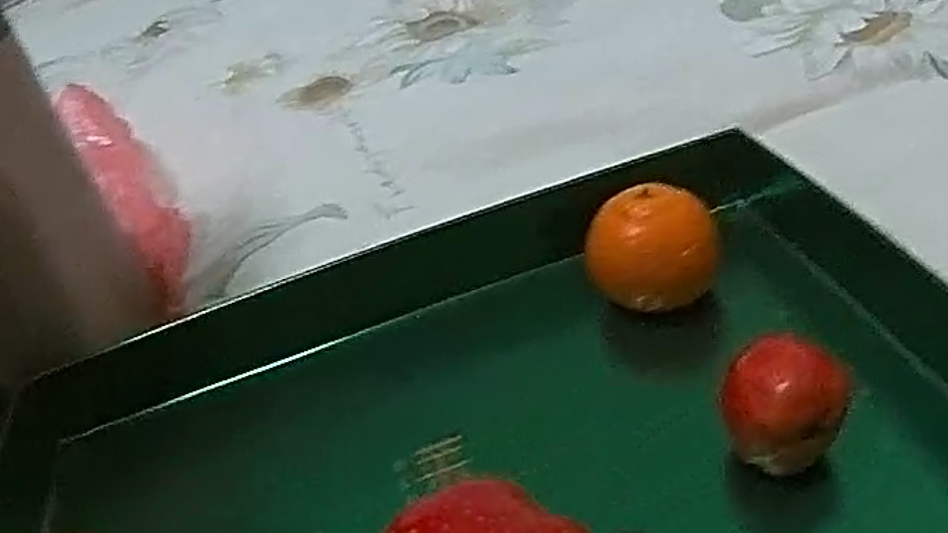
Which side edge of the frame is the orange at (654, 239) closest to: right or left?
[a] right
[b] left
[a] right
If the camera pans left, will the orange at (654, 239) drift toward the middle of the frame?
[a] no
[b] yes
[a] no
